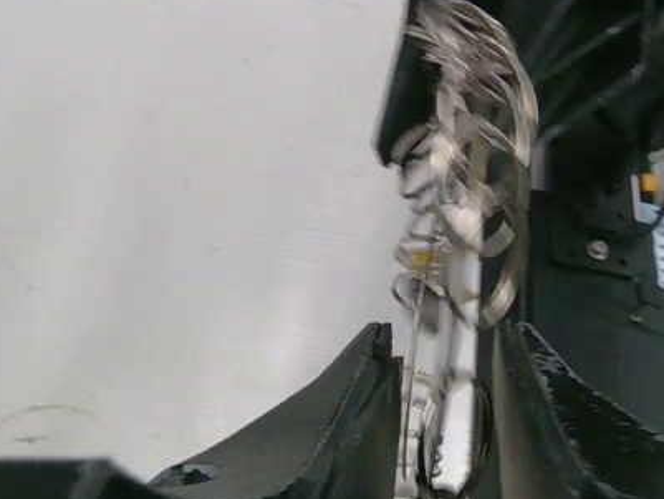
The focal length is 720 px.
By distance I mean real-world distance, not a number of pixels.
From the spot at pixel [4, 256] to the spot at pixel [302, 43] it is 25.1 cm.
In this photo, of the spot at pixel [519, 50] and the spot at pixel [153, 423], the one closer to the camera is the spot at pixel [519, 50].
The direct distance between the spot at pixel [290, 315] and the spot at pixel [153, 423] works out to 9.6 cm.
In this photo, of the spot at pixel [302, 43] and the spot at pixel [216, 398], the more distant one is the spot at pixel [302, 43].
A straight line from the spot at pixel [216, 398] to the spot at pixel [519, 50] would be 27.9 cm long.
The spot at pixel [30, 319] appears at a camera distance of 42.2 cm.
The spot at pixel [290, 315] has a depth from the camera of 44.3 cm.
